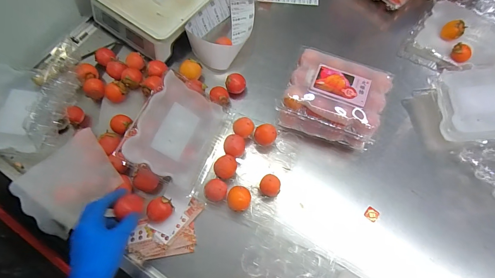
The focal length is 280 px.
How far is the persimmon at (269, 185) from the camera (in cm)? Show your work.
Edge pixels: (270, 173), (270, 197)
Real size ≈ 4.5 cm
Size in pixels = 197 − 173 = 24 px
Distance from the camera = focal length × real size ÷ size in pixels = 280 × 4.5 ÷ 24 = 52.5 cm
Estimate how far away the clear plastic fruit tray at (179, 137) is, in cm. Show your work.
Edge pixels: (201, 94), (153, 172)
Real size ≈ 17.4 cm
Size in pixels = √((201 − 153)² + (172 − 94)²) = 92 px
Distance from the camera = focal length × real size ÷ size in pixels = 280 × 17.4 ÷ 92 = 53.0 cm
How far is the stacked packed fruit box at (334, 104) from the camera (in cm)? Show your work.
Edge pixels: (285, 90), (380, 121)
Real size ≈ 20.4 cm
Size in pixels = √((380 − 285)² + (121 − 90)²) = 100 px
Distance from the camera = focal length × real size ÷ size in pixels = 280 × 20.4 ÷ 100 = 57.1 cm
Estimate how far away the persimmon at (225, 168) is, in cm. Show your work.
Edge pixels: (225, 154), (225, 180)
Real size ≈ 4.9 cm
Size in pixels = 180 − 154 = 26 px
Distance from the camera = focal length × real size ÷ size in pixels = 280 × 4.9 ÷ 26 = 52.8 cm
